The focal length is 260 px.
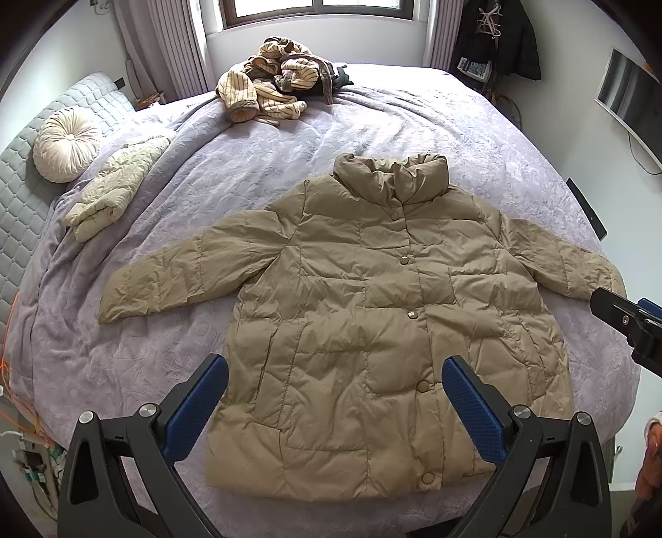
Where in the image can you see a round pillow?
(66,145)

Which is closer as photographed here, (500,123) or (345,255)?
(345,255)

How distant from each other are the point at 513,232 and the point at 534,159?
18.43 inches

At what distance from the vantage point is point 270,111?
70.4 centimetres

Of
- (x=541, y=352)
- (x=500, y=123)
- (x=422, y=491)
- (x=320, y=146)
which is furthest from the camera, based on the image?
(x=500, y=123)

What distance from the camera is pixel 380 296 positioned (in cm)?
37.5

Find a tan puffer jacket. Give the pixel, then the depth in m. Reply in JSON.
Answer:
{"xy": [372, 314], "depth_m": 0.357}

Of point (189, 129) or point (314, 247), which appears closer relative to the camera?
point (314, 247)

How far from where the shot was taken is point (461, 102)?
0.795m

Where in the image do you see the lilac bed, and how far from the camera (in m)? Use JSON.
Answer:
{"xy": [248, 174], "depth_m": 0.575}

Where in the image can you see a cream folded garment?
(116,186)

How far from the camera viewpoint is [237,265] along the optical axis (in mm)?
416

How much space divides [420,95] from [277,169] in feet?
2.427

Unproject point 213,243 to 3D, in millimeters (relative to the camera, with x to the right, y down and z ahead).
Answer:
(-229, -76, 448)

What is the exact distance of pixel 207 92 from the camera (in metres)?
1.310

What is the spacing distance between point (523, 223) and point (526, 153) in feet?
1.403

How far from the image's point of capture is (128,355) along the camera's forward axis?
358mm

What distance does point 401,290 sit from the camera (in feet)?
1.233

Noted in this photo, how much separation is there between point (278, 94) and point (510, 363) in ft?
3.282

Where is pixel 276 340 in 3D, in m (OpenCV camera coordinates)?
(-0.080, 0.080, 0.345)

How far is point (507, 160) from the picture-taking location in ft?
1.960
